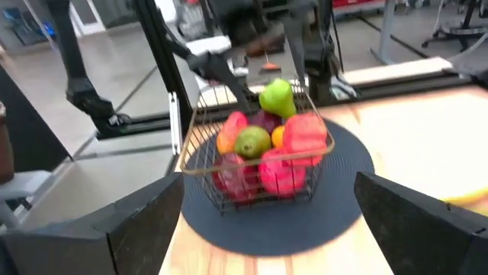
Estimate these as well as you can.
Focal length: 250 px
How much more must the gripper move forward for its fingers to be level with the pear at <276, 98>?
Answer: 39.3 cm
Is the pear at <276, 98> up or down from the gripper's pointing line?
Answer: Down
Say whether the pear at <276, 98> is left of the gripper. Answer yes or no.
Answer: No
